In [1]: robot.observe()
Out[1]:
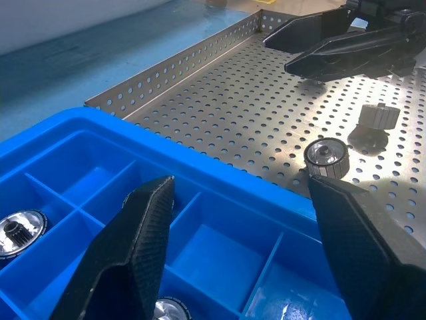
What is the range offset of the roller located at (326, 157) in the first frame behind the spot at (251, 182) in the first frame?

7.5 cm

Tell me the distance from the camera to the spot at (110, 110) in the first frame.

29.7 cm

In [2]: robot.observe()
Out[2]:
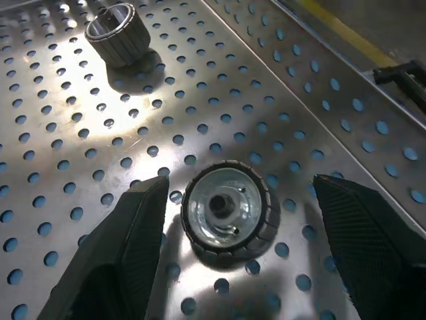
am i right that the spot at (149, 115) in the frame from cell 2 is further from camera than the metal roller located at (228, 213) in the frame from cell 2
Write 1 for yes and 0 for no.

1

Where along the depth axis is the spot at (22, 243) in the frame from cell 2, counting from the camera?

11.4 cm

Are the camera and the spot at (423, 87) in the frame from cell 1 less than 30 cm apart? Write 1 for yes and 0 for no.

0

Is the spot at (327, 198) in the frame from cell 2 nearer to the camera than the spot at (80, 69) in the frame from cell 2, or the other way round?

The spot at (327, 198) in the frame from cell 2

